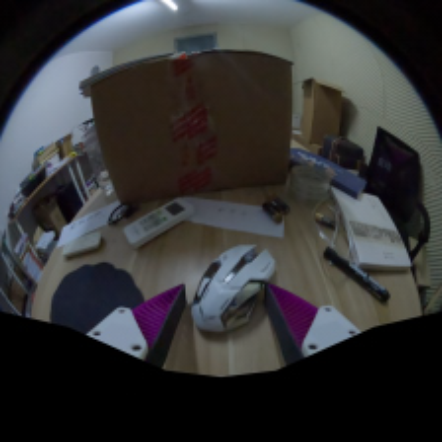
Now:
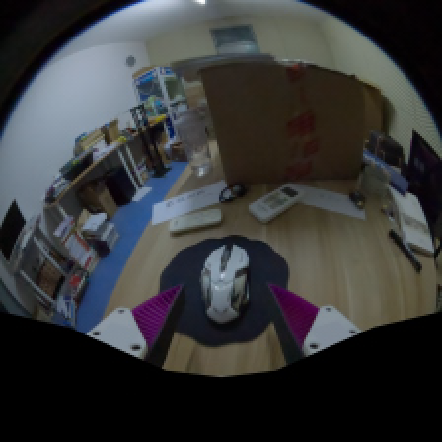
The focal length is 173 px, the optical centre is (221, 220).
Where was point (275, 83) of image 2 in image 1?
[157, 81]
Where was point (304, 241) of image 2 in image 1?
[175, 272]
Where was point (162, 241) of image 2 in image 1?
[58, 265]
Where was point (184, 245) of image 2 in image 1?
[67, 271]
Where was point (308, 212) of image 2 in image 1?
[194, 232]
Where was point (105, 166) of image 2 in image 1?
[58, 182]
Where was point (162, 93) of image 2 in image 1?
hidden
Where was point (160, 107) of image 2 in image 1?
hidden
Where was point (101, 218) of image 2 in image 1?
[50, 235]
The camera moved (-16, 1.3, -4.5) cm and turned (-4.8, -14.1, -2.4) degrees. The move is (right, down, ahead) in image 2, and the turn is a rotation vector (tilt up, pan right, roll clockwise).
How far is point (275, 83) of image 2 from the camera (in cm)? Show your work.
Same point in image 1: (157, 81)
Lens distortion: too large to triangulate
Estimated depth ~ 25.5 cm
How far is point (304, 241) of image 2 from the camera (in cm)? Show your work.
Same point in image 1: (175, 272)
Lens distortion: too large to triangulate
Estimated depth ~ 28.6 cm
